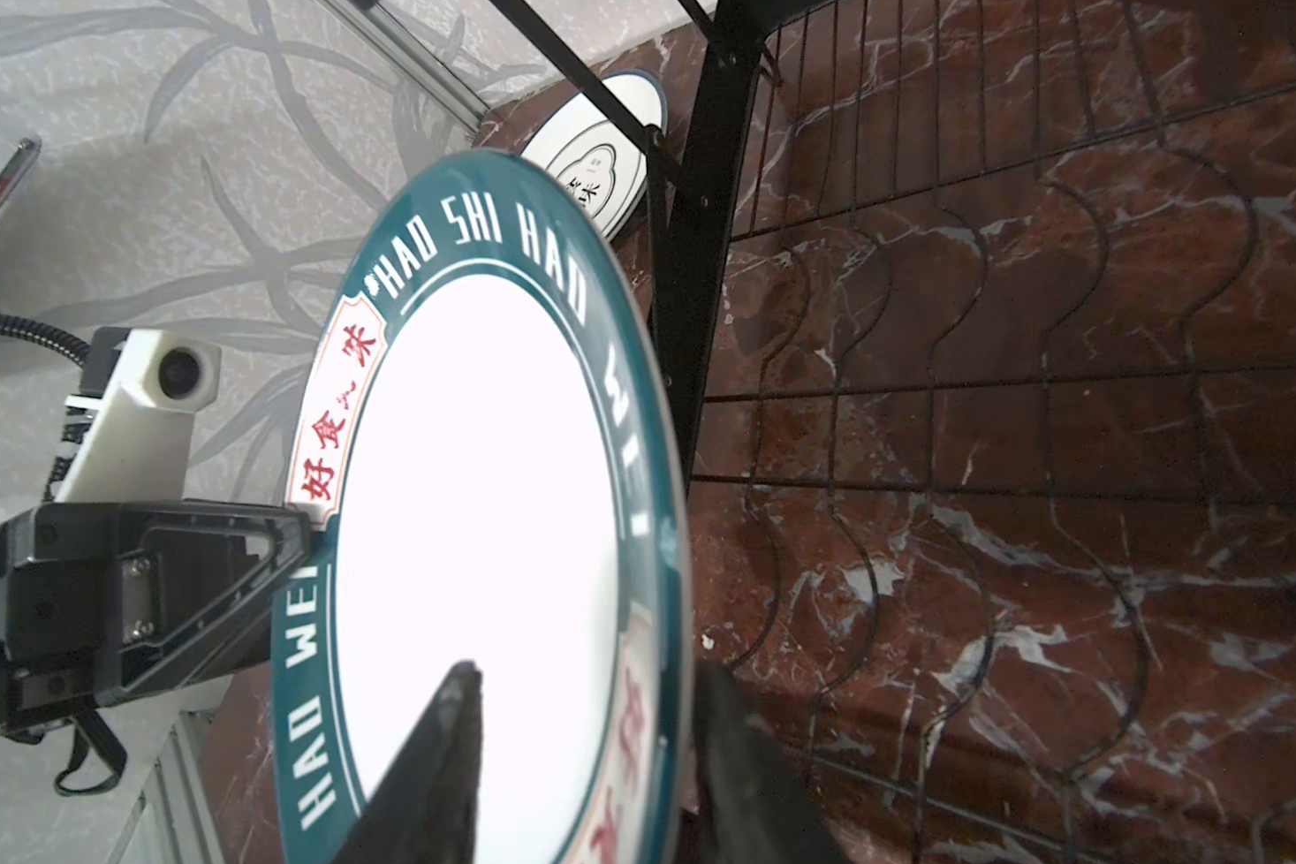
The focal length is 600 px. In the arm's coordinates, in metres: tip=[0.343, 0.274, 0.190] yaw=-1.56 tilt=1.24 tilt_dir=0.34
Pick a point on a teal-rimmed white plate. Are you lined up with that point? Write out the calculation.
Teal-rimmed white plate: pixel (487, 481)
Where the gripper would land, going straight down: (944, 766)
Gap right in the image ≈ -0.044 m
Gap up in the image ≈ 0.050 m
Image right, in the arm's axes = (cos(yaw), sin(yaw)) = (cos(-1.56), sin(-1.56)) = (0.011, -1.000)
Image up, in the arm's axes = (-sin(yaw), cos(yaw)) = (1.000, 0.011)
Move = gap right * image right + gap up * image up = -0.044 * (0.011, -1.000) + 0.050 * (1.000, 0.011) = (0.050, 0.045) m
New position = tip + move = (0.343, 0.274) + (0.050, 0.045) = (0.393, 0.319) m
Distance to move = sqrt(0.050^2 + 0.045^2) = 0.067 m
Lined up (within 0.02 m)? 0.067 >= 0.02, so no
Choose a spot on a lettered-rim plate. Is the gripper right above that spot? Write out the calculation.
Lettered-rim plate: pixel (474, 216)
Where the gripper would land, going straight down: (944, 766)
Gap right in the image ≈ -0.023 m
Gap up in the image ≈ 0.105 m
Image right, in the arm's axes = (cos(yaw), sin(yaw)) = (cos(-1.56), sin(-1.56)) = (0.011, -1.000)
Image up, in the arm's axes = (-sin(yaw), cos(yaw)) = (1.000, 0.011)
Move = gap right * image right + gap up * image up = -0.023 * (0.011, -1.000) + 0.105 * (1.000, 0.011) = (0.105, 0.024) m
New position = tip + move = (0.343, 0.274) + (0.105, 0.024) = (0.448, 0.298) m
Distance to move = sqrt(0.105^2 + 0.024^2) = 0.108 m
Lined up (within 0.02 m)? 0.108 >= 0.02, so no
